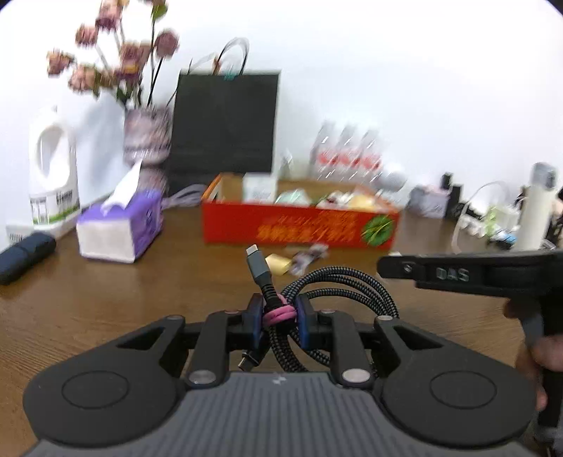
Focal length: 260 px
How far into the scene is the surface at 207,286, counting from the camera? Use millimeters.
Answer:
297 mm.
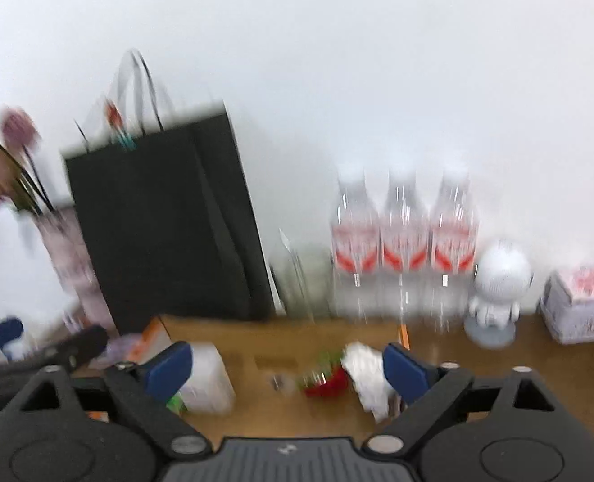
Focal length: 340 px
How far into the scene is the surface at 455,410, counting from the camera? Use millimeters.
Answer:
70 mm.
